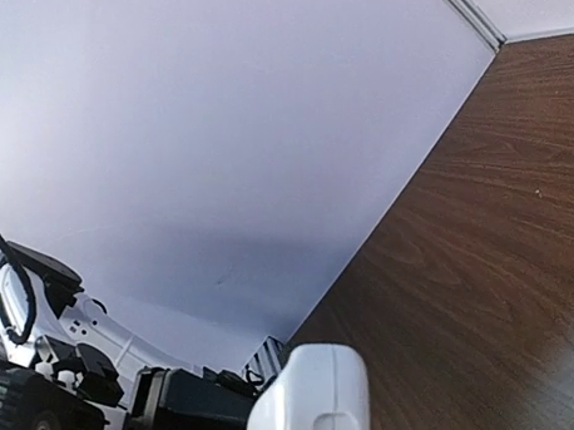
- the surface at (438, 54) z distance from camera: 71.9 centimeters
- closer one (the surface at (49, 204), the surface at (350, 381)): the surface at (350, 381)
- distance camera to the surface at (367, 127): 71.2 centimeters
